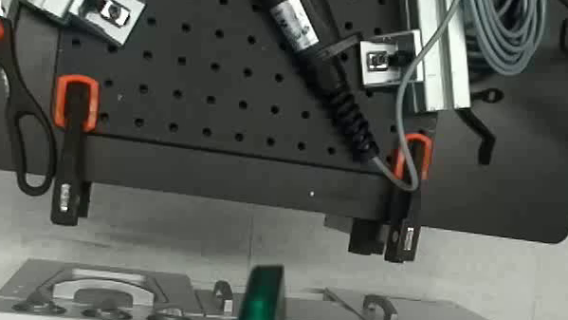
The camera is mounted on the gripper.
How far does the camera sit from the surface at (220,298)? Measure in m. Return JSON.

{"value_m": 0.971}

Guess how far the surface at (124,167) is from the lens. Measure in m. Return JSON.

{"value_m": 0.556}

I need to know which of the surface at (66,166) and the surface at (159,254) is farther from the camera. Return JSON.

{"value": "surface at (159,254)"}

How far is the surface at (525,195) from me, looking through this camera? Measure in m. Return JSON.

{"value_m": 0.611}

